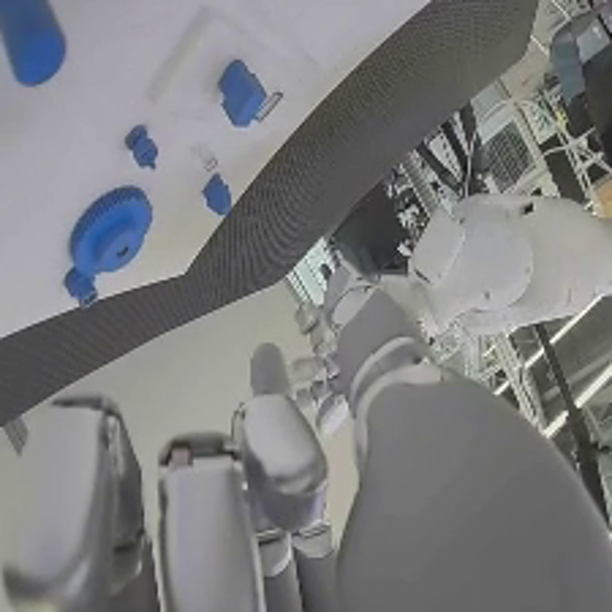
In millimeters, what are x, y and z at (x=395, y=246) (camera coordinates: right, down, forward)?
(453, -256, 1878)

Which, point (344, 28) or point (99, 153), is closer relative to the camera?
point (99, 153)

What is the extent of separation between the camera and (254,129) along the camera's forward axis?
0.944 ft

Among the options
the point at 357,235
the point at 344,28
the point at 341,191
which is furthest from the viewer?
the point at 357,235

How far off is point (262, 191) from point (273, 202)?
0.162 ft

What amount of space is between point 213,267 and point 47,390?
0.23m

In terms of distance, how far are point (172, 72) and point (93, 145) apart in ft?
0.17

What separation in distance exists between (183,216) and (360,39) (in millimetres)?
185

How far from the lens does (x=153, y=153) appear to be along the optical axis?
20.8 centimetres

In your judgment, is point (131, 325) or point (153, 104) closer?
point (153, 104)

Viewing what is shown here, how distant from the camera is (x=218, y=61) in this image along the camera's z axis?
0.657 feet

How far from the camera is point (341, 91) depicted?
1.102ft

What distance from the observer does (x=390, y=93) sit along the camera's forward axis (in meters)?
0.40

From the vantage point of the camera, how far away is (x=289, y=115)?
308mm

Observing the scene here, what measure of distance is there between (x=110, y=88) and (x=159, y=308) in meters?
0.31

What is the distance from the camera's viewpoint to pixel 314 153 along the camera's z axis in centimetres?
42.1

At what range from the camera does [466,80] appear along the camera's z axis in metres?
0.49

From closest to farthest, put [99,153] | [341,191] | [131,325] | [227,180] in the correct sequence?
[99,153]
[227,180]
[131,325]
[341,191]

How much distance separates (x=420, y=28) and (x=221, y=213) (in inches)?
8.76

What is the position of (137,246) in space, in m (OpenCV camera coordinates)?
(-0.121, -0.039, 0.258)

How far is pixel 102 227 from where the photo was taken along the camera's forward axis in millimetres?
225

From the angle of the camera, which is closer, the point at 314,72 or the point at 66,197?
the point at 66,197

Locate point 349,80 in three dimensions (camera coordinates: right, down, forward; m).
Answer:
(0.034, -0.168, 0.325)
